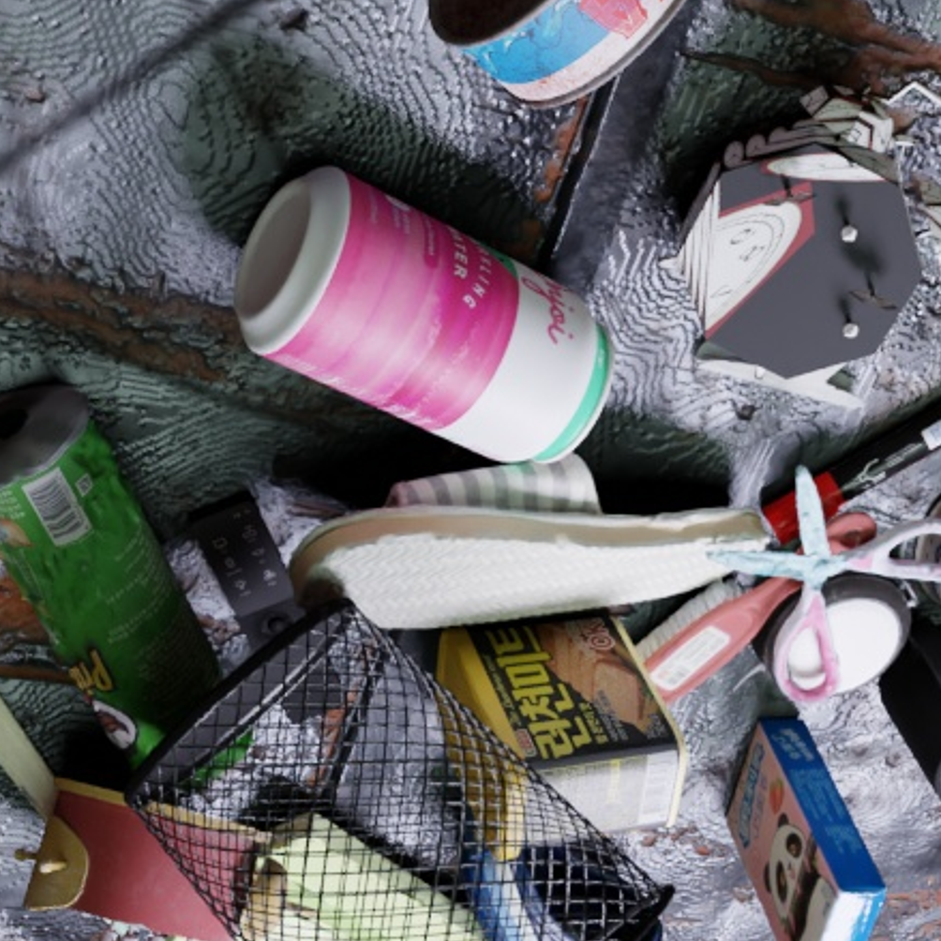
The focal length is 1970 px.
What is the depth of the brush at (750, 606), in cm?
109.9
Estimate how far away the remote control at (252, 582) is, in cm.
103.9
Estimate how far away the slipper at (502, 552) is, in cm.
101.2
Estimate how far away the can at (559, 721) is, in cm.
107.1
